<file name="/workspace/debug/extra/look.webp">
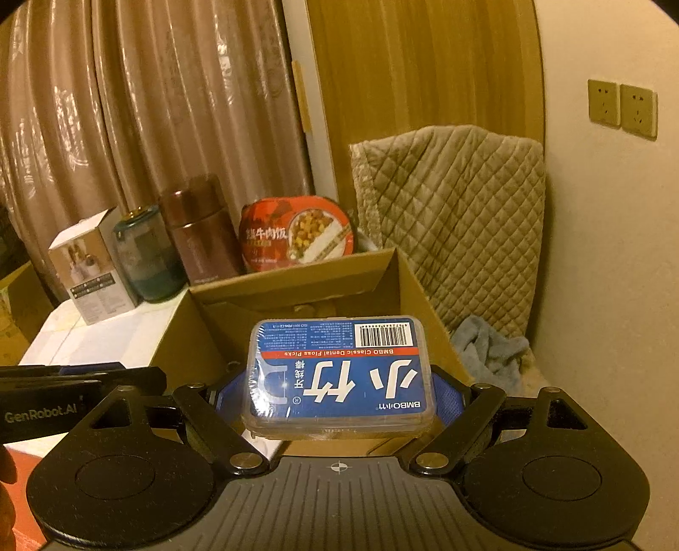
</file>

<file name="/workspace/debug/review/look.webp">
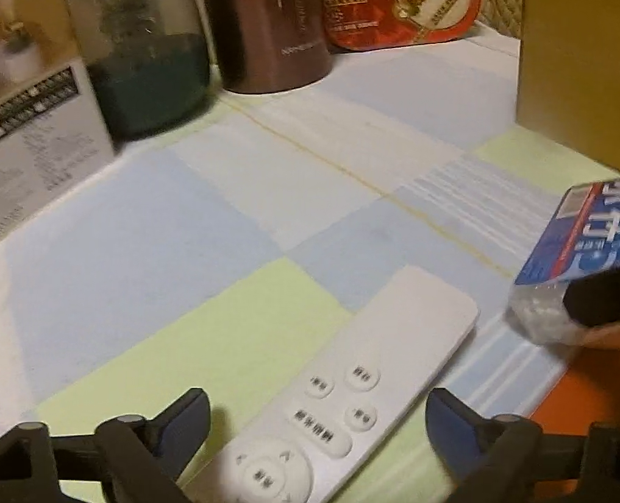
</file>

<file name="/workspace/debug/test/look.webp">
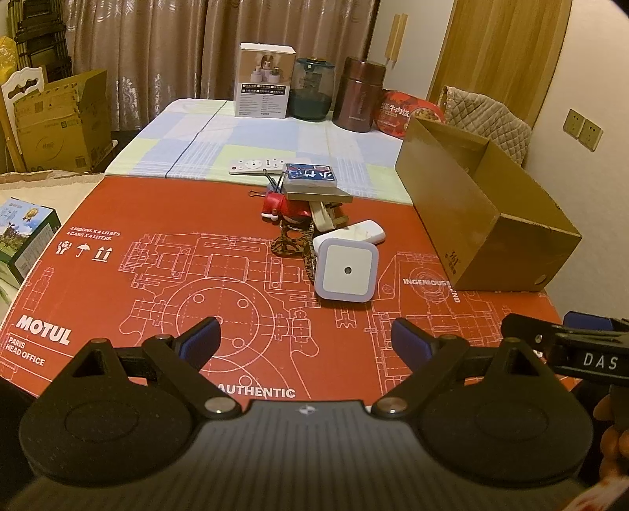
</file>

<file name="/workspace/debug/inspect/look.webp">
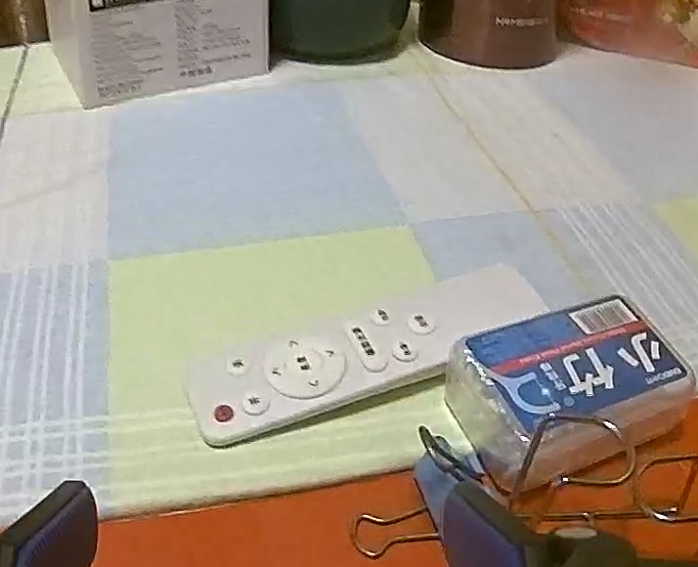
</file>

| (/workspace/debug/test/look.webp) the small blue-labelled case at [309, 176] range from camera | 18 inches |
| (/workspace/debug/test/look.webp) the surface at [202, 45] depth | 48 inches |
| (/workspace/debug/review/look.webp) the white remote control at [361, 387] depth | 6 inches |
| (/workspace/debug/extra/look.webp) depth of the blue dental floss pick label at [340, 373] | 5 inches |
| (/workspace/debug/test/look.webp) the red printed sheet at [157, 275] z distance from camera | 12 inches |
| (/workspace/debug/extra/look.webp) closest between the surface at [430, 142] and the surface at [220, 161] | the surface at [430, 142] |
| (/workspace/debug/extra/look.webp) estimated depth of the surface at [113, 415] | 3 inches |
